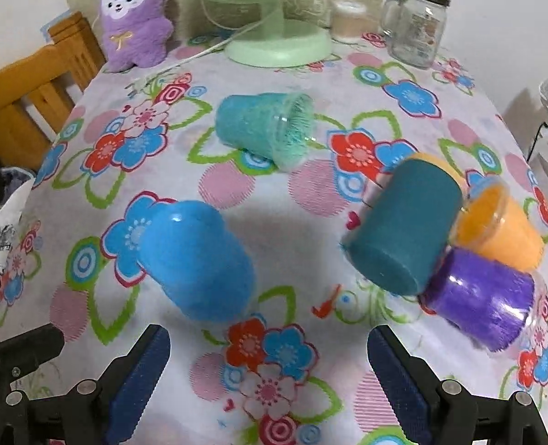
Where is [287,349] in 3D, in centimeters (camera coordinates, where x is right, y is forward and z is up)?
(1.0, 19.0, -9.2)

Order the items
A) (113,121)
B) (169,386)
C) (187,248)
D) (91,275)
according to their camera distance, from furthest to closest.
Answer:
(113,121)
(91,275)
(169,386)
(187,248)

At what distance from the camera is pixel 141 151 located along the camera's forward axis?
29.5 cm

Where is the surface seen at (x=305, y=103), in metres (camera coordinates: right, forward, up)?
(0.029, 0.242, 0.109)

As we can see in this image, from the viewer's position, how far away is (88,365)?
182 mm

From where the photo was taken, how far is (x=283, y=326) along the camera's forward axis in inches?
7.80

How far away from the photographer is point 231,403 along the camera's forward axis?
171 millimetres

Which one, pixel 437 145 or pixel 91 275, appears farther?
pixel 437 145

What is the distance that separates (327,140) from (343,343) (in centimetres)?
20.0

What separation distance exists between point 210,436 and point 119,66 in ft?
1.808

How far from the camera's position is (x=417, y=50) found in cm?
34.3

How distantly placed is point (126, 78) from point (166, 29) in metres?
0.109

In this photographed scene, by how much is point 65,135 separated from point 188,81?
207 mm

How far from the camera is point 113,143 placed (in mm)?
310

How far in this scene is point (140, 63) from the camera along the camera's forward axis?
0.394 m

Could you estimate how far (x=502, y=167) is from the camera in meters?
0.272

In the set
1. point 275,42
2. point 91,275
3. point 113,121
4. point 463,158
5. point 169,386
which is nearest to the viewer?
point 169,386

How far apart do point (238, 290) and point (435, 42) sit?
17.75 inches

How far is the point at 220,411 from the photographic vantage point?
0.168m

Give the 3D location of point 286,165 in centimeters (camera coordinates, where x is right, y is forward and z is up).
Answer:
(1.2, 26.5, 5.5)

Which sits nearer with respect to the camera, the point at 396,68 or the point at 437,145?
the point at 437,145

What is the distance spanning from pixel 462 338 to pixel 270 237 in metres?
0.187

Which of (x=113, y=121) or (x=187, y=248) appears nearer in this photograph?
(x=187, y=248)
